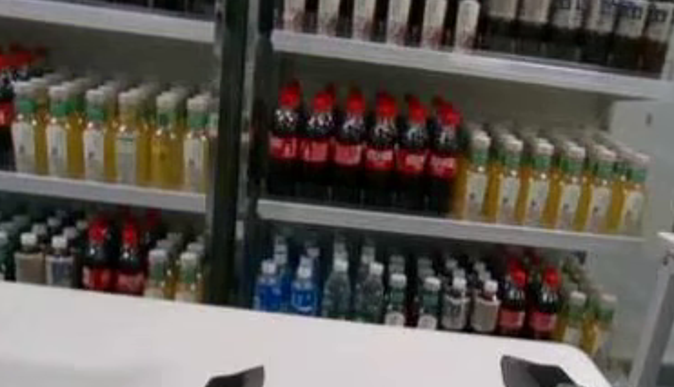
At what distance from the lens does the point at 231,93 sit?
1.190 meters

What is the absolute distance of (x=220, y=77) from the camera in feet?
3.871

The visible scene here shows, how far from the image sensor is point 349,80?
1525 mm

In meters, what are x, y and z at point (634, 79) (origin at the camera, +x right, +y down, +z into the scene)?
(0.636, -0.243, 1.270)

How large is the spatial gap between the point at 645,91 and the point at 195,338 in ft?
3.709

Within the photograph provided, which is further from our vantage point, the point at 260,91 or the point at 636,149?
the point at 636,149

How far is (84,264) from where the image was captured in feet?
4.446

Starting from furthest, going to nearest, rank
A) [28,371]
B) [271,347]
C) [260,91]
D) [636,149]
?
[636,149] → [260,91] → [271,347] → [28,371]

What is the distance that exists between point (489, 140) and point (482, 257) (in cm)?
35.3

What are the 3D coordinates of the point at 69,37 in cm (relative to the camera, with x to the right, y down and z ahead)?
(-65.6, -38.1, 155.9)

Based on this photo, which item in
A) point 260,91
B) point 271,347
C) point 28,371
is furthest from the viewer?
point 260,91

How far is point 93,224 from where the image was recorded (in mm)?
1380

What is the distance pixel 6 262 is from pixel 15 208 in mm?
227

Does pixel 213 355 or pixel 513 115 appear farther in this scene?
pixel 513 115

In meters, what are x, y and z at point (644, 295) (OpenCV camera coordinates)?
(0.731, 0.241, 1.374)

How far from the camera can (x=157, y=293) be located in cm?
136.5

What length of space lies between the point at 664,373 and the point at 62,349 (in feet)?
7.224

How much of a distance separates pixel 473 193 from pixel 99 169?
31.86 inches

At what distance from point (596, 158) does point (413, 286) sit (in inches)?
19.87

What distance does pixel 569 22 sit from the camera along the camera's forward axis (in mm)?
1276

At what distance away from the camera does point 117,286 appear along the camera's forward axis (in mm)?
1365

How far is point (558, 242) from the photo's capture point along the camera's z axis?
1303 millimetres

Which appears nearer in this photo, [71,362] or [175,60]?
[71,362]
